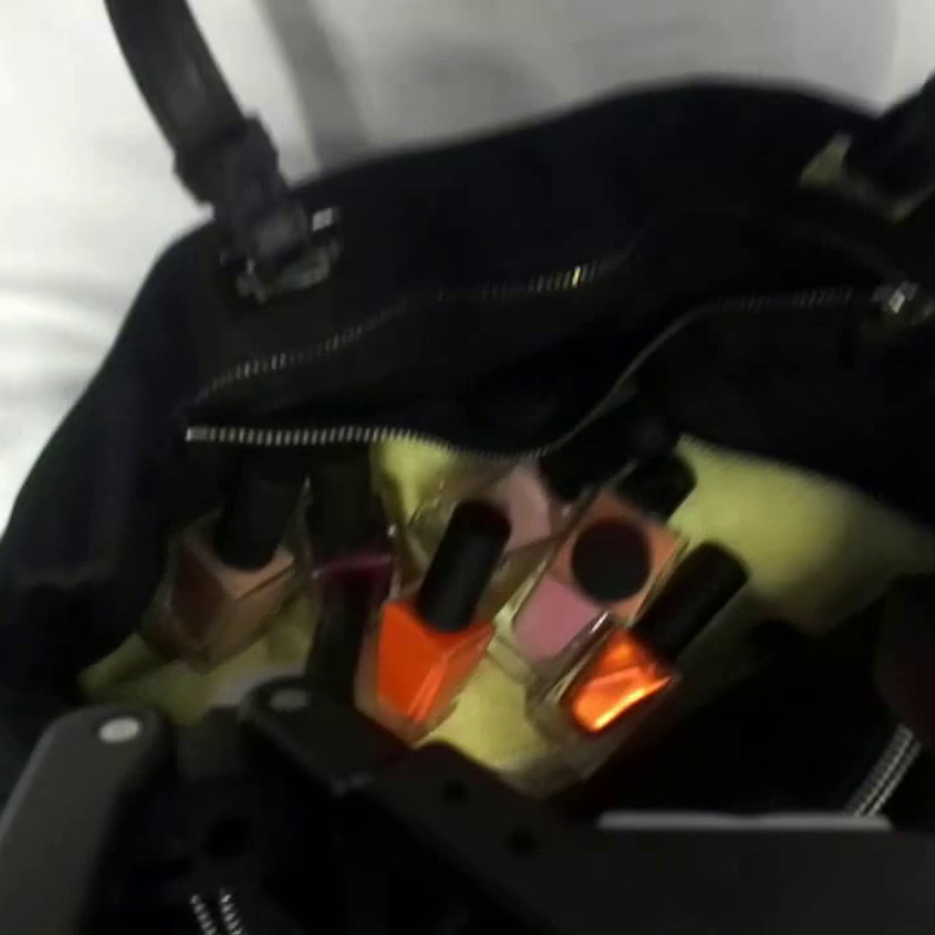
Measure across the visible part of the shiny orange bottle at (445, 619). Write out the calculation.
Physical size ≈ 2.8 cm
Opposite edges: (406, 597), (487, 644)
Size in the image = √((487 - 406)² + (644 - 597)²) = 94 px
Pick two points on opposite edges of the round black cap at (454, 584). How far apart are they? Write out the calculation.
Physical size ≈ 3.9 cm
Opposite edges: (434, 629), (491, 505)
Size in the image = √((491 - 434)² + (629 - 505)²) = 136 px
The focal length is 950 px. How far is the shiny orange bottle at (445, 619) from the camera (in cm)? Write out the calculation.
Distance from the camera = focal length × physical size / size in the image = 950 × 2.8 / 94 = 28.3 cm
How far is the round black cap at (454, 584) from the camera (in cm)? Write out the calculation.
Distance from the camera = focal length × physical size / size in the image = 950 × 3.9 / 136 = 27.2 cm
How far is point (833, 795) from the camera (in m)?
0.231
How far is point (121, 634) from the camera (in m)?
0.225
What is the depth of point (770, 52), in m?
0.262
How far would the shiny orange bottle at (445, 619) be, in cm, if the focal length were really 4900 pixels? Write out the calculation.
Distance from the camera = focal length × physical size / size in the image = 4900 × 2.8 / 94 = 146.0 cm
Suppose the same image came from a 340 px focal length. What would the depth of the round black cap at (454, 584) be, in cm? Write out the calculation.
Distance from the camera = focal length × physical size / size in the image = 340 × 3.9 / 136 = 9.8 cm
